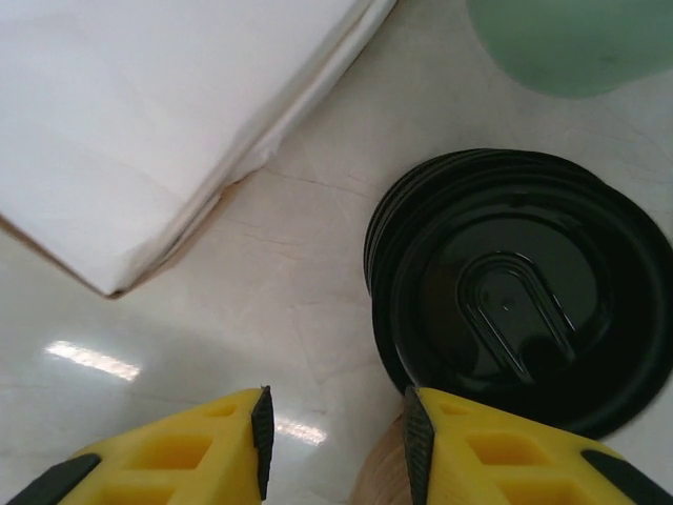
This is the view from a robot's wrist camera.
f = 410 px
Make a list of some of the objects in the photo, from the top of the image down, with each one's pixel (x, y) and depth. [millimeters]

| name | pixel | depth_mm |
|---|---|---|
| white paper stack | [123, 122] | 127 |
| black plastic lid | [526, 284] | 140 |

